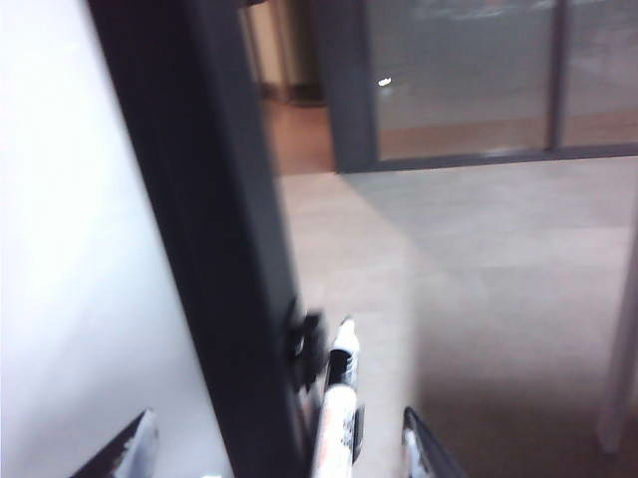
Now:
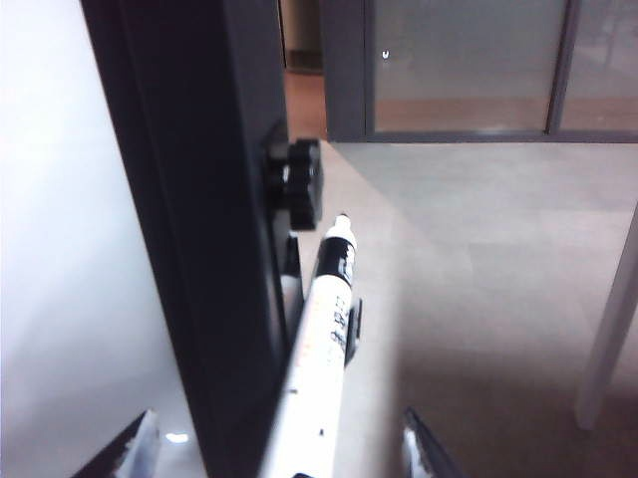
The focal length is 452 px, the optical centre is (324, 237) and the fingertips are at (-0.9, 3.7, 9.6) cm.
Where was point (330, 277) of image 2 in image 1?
[337, 388]
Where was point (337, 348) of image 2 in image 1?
[345, 452]
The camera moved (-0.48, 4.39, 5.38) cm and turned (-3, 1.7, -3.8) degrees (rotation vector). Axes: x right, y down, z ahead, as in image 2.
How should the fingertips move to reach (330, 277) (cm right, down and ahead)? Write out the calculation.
In image 1: (337, 388)
Lens distortion: small
Corrected for the turn = (337, 388) rotated by (3, -1.7, 3.8) degrees = (314, 362)
Shift in y = 362 - 277 = 85 px
Pixels from centre = 362 - 237 = 125 px
Depth = (focal length · move down - pixels from centre · move ahead) / shift = (452 · 4.39 - 125 · 5.38) / 85 = (1984.28 - 672.5) / 85 = 1311.78 / 85 = 15.4 cm
Right of the camera = (x - centre x) · depth / focal length = (330 - 324) · 15.4 / 452 = 0.2 cm
Down from the camera = (y - centre y) · depth / focal length = (277 - 237) · 15.4 / 452 = 1.4 cm
From the fingertips = (right, down, depth) - fingertips = (0.2, 1.4, 15.4) - (-0.9, 3.7, 9.6) = (1.1, -2.3, 5.8) cm
Would closing now pinch that exact spot? no
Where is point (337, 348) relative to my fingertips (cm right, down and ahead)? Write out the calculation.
In image 1: (345, 452)
Lens distortion: small
Corrected for the turn = (345, 452) rotated by (3, -1.7, 3.8) degrees = (318, 424)
Shift in y = 424 - 348 = 76 px
Pixels from centre = 424 - 237 = 187 px
Depth = (focal length · move down - pixels from centre · move ahead) / shift = (452 · 4.39 - 187 · 5.38) / 76 = (1984.28 - 1006.06) / 76 = 978.22 / 76 = 12.9 cm
Right of the camera = (x - centre x) · depth / focal length = (337 - 324) · 12.9 / 452 = 0.4 cm
Down from the camera = (y - centre y) · depth / focal length = (348 - 237) · 12.9 / 452 = 3.2 cm
From the fingertips = (right, down, depth) - fingertips = (0.4, 3.2, 12.9) - (-0.9, 3.7, 9.6) = (1.3, -0.5, 3.3) cm
Would closing now pinch that exact spot? no
